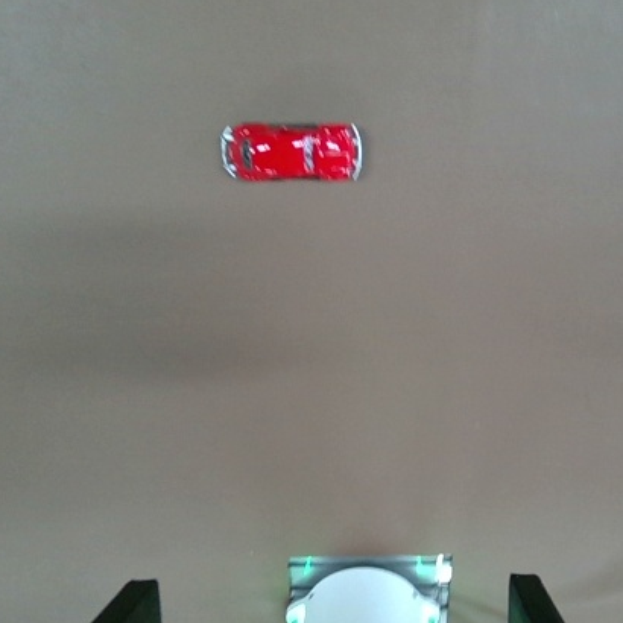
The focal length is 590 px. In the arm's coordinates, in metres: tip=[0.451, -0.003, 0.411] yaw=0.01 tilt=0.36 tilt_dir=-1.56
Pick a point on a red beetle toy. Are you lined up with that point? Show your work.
Red beetle toy: at (292, 154)
Spot straight below the gripper: (362, 237)
Error right in the image ≈ -0.055 m
Error up in the image ≈ 0.077 m
Image right, in the arm's axes = (cos(yaw), sin(yaw)) = (cos(0.01), sin(0.01)) = (1.000, 0.010)
Image up, in the arm's axes = (-sin(yaw), cos(yaw)) = (-0.010, 1.000)
Move = error right × image right + error up × image up = -0.055 × (1.000, 0.010) + 0.077 × (-0.010, 1.000) = (-0.056, 0.076) m
New position = tip + move = (0.451, -0.003) + (-0.056, 0.076) = (0.395, 0.073) m
Length of the move = √((-0.056)² + 0.076²) = 0.094 m
Lined up (within 0.02 m)? 0.094 ≥ 0.02, so no
